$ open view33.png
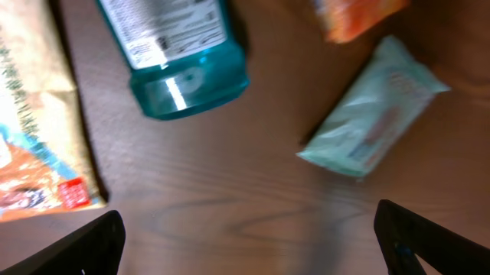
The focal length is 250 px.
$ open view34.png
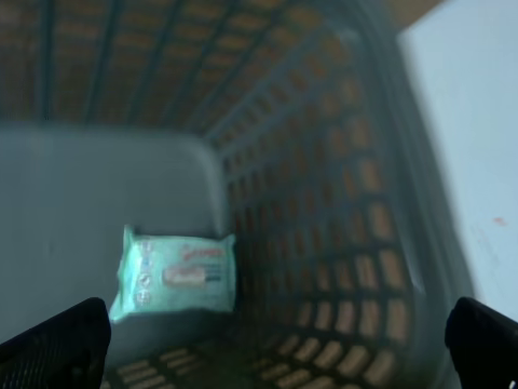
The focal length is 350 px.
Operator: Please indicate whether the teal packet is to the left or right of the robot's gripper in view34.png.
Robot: left
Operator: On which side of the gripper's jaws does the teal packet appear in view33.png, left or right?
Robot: right
